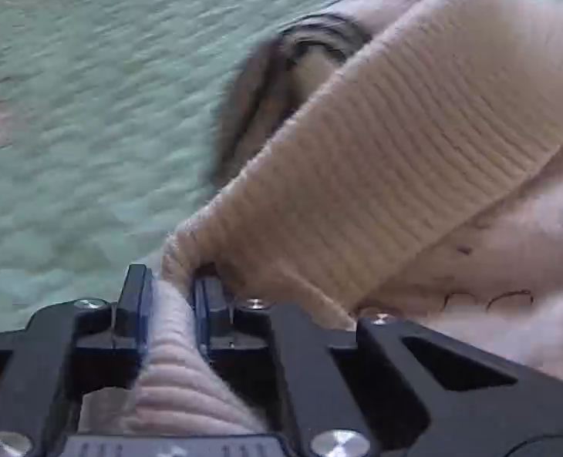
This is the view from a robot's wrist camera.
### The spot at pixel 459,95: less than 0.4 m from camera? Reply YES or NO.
YES.

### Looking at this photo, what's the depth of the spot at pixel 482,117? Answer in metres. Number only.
0.149

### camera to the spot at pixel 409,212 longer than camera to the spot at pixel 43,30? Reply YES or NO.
NO.

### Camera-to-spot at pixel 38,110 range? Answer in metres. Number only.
0.331

